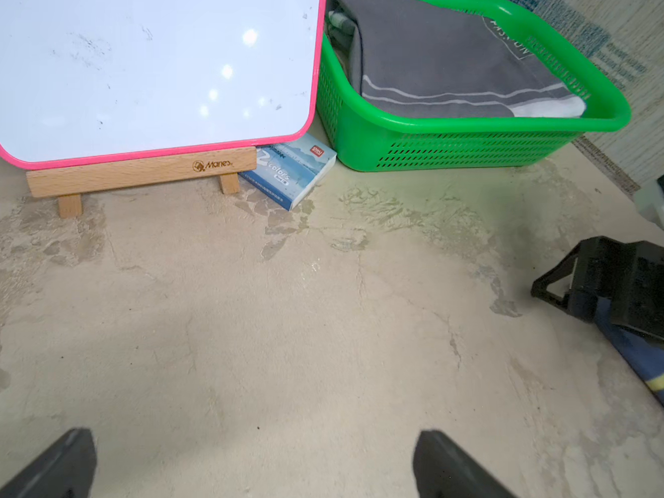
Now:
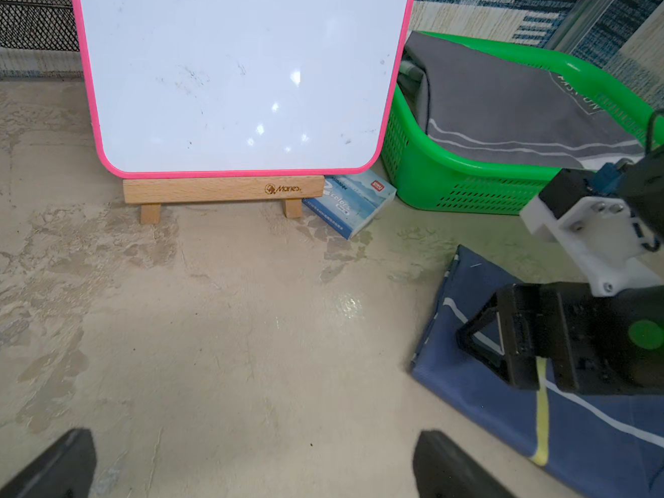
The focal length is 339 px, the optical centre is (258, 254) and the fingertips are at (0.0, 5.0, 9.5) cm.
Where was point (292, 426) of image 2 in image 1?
[237, 412]
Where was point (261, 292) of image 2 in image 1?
[199, 278]
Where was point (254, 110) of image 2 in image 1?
[168, 79]
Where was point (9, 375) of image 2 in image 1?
out of view
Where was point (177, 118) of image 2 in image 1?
[80, 95]
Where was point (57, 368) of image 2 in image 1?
out of view
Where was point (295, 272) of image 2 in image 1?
[235, 252]
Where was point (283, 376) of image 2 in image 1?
[227, 362]
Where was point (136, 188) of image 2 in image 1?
[43, 179]
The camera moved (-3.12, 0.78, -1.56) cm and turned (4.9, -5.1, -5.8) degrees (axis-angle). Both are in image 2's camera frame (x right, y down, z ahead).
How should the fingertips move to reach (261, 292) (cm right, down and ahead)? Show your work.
Same point in image 1: (199, 278)
Lens distortion: small
Without the rotation = (199, 278) rotated by (-4.9, 5.1, 5.8) degrees = (226, 302)
Disparity in x = 226 − 261 = -35 px
Pixels from centre = 226 − 258 = -32 px
Depth = (focal length × move right − pixels from centre × move ahead) / disparity = (339 × (-3.12) − (-32) × (-1.56)) / (-35) = (-1057.68 − 49.92) / (-35) = -1107.6 / (-35) = 31.6 cm
Right of the camera ≈ 0.3 cm
Down from the camera ≈ 3.3 cm
Offset = (right, down, depth) − fingertips = (0.3, 3.3, 31.6) − (0.0, 5.0, 9.5) = (0.3, -1.7, 22.1) cm
Between the fingers? no
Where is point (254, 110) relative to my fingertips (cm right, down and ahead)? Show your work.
Same point in image 1: (168, 79)
Lens distortion: small
Without the rotation = (168, 79) rotated by (-4.9, 5.1, 5.8) degrees = (218, 111)
Disparity in x = 218 − 254 = -36 px
Pixels from centre = 218 − 258 = -40 px
Depth = (focal length × move right − pixels from centre × move ahead) / disparity = (339 × (-3.12) − (-40) × (-1.56)) / (-36) = (-1057.68 − 62.4) / (-36) = -1120.08 / (-36) = 31.1 cm
Right of the camera ≈ -0.3 cm
Down from the camera ≈ -12.4 cm
Offset = (right, down, depth) − fingertips = (-0.3, -12.4, 31.1) − (0.0, 5.0, 9.5) = (-0.3, -17.4, 21.6) cm
Between the fingers? no
